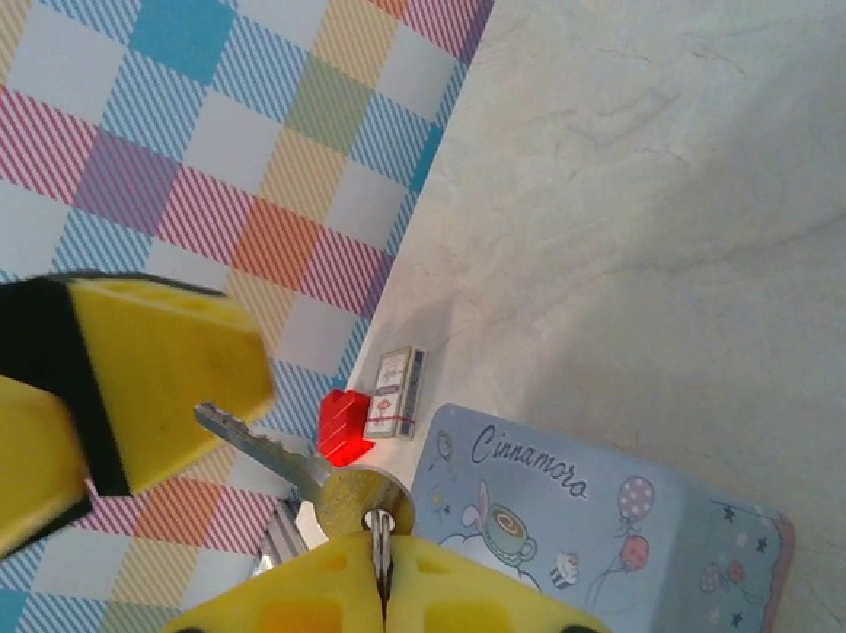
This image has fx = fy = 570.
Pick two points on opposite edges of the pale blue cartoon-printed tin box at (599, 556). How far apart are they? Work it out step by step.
Real span ~ 18.2 cm
Edge pixels: (413, 482), (770, 624)
Span in the image = sqrt((770 - 413)**2 + (624 - 482)**2) = 384 px
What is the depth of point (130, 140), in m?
0.604
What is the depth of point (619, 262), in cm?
36.0
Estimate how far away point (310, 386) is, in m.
0.735
